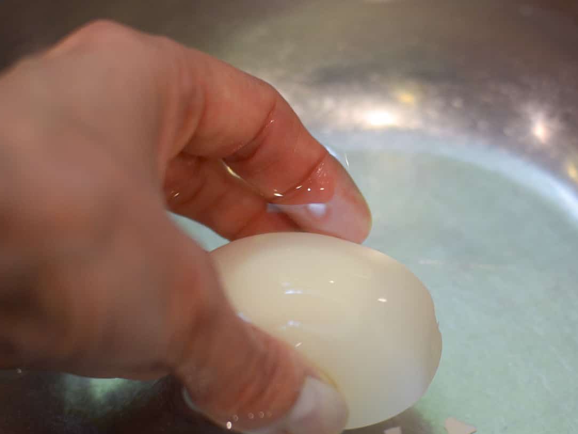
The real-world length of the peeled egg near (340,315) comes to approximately 5.2 centimeters.
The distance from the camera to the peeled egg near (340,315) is 20.0 centimeters.
